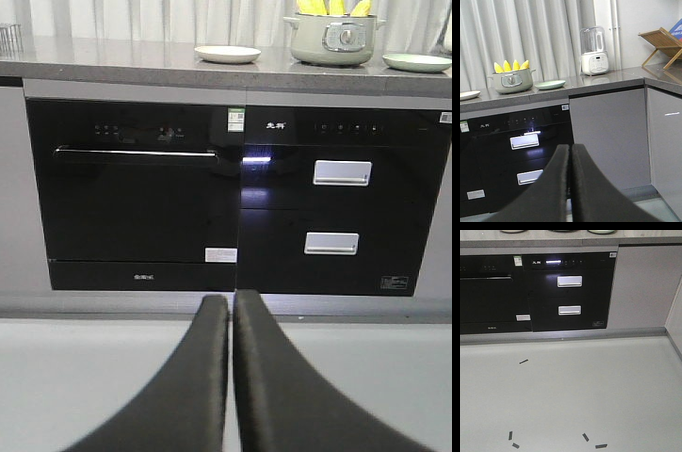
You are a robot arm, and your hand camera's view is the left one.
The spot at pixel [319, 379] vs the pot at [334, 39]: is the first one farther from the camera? No
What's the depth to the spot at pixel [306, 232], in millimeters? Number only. 1420
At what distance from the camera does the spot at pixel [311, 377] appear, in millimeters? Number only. 79
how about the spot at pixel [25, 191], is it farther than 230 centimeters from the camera No
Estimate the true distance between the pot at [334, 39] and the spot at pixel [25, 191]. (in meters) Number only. 0.952
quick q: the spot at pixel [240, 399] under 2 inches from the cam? No
